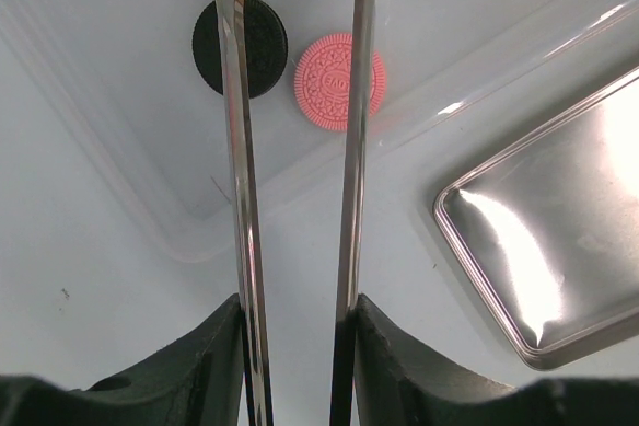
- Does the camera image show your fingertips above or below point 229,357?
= above
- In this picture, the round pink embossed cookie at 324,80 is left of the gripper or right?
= right
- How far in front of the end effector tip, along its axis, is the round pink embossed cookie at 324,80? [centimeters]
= 11.4
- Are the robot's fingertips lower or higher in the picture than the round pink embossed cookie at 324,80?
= lower
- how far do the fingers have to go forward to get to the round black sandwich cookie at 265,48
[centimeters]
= 12.2
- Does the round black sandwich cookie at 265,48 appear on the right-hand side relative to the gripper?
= no
